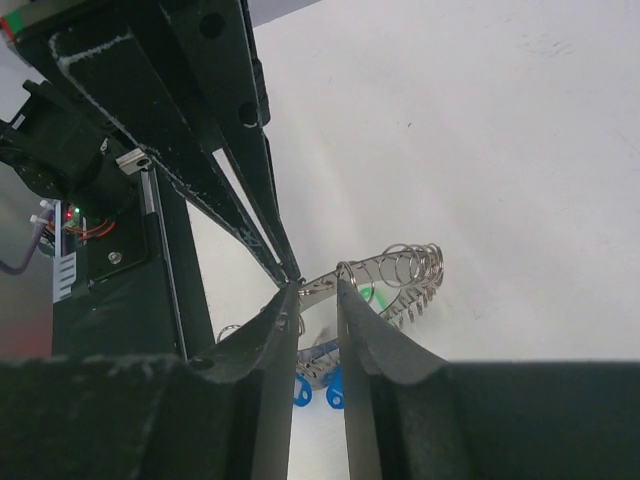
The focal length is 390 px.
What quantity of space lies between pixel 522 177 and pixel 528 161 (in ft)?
0.068

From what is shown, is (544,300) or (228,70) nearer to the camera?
(228,70)

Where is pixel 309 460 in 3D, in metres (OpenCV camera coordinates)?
(-0.009, 0.168, 0.303)

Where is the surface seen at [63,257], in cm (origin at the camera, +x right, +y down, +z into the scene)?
(-29.6, 1.4, 44.4)

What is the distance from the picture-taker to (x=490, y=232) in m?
0.360

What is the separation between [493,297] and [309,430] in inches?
7.46

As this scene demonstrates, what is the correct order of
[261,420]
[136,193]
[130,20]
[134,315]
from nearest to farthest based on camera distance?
[261,420] → [130,20] → [134,315] → [136,193]

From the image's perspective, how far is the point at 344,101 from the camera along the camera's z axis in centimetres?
47.3

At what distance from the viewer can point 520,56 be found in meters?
0.450

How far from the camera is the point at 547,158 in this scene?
1.255ft

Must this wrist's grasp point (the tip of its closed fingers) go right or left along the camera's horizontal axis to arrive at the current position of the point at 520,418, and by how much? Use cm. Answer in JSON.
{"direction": "right", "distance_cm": 1.7}

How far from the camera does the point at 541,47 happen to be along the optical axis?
449 mm

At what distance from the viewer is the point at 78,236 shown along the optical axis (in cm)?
45.7

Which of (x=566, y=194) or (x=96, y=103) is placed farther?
(x=566, y=194)

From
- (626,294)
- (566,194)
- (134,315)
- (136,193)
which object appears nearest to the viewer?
(626,294)

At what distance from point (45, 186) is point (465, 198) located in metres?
0.399

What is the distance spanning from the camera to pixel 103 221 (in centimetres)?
44.1

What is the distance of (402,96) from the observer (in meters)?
0.458

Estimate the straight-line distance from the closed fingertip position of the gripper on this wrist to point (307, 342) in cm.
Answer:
20.8

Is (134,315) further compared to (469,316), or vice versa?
(134,315)

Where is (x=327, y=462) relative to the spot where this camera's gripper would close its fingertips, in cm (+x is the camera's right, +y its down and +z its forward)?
(0.6, 15.0, 15.0)

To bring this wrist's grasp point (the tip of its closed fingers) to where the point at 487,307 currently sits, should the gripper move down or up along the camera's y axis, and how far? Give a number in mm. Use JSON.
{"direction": "down", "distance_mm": 35}

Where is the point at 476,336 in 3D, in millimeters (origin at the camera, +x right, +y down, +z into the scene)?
(128, 75, 321)

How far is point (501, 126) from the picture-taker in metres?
0.410

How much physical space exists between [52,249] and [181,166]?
0.420m

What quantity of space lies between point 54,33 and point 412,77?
1.419ft

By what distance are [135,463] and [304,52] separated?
576 millimetres
